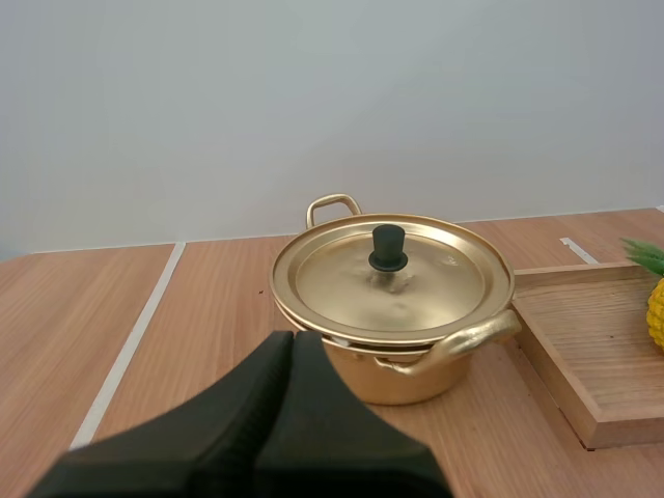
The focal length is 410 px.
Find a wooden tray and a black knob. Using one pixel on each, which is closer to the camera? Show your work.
Wooden tray: pixel (584, 337), depth ≈ 31.1 cm
Black knob: pixel (388, 258), depth ≈ 28.1 cm
Depths: 28.1 < 31.1
Closer to the camera: black knob
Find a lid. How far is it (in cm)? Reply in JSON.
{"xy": [365, 279], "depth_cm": 27.7}
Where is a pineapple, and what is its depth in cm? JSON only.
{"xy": [644, 253], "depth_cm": 34.5}
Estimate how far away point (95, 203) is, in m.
0.462
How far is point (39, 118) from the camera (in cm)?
41.1
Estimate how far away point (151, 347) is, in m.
0.336
